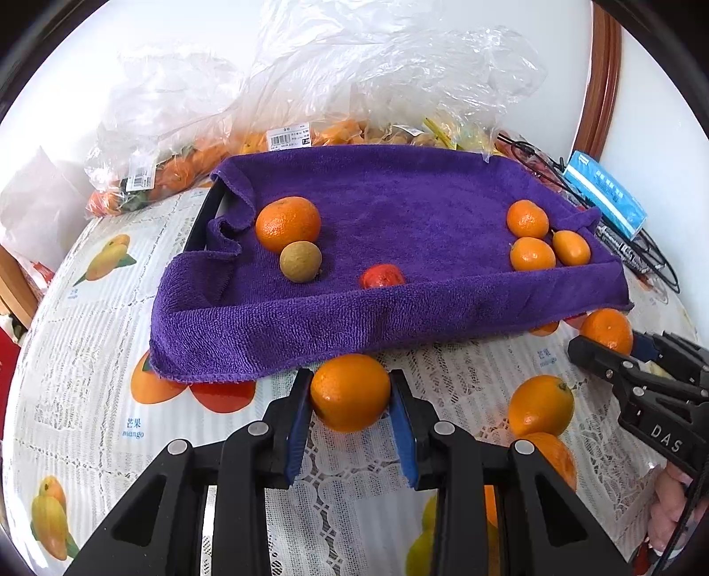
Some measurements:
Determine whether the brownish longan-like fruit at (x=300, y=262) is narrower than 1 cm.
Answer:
No.
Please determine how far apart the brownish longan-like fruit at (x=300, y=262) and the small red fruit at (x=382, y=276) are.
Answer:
roughly 5 cm
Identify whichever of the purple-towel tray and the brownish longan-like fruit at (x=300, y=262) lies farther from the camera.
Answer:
the brownish longan-like fruit
